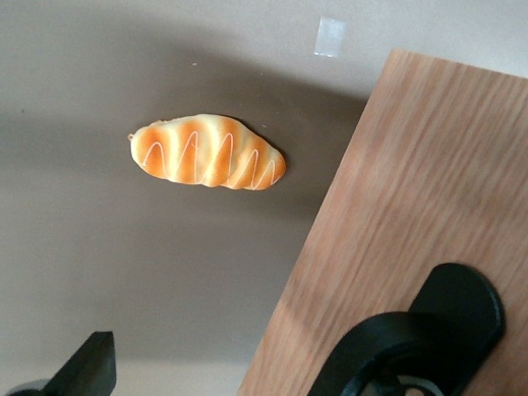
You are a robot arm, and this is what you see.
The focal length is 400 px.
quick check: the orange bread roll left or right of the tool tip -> Left.
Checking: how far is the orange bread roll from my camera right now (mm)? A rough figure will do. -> Around 315 mm.
